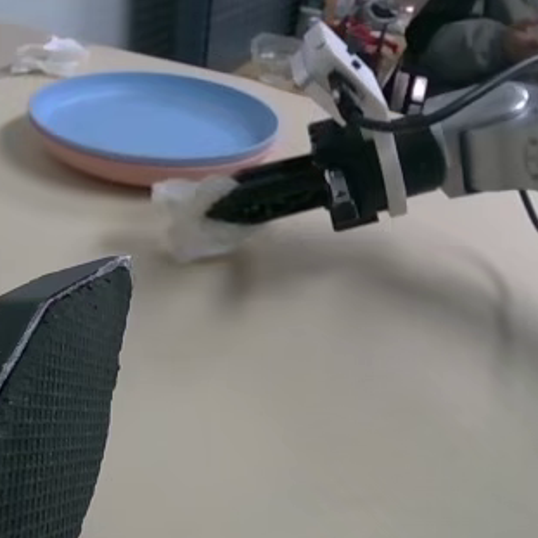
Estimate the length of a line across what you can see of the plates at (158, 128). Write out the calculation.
True size ≈ 18.6 cm
Edge pixels: (35, 128), (277, 128)
Apparent size = 277 − 35 = 242 px
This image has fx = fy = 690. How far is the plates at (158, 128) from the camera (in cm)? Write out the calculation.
Depth = focal length × true size ÷ apparent size = 690 × 18.6 ÷ 242 = 53.0 cm
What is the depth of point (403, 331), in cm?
38.2
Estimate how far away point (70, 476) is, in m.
0.08
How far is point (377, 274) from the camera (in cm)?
43.4
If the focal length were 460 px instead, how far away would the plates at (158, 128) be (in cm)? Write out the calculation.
Depth = focal length × true size ÷ apparent size = 460 × 18.6 ÷ 242 = 35.4 cm
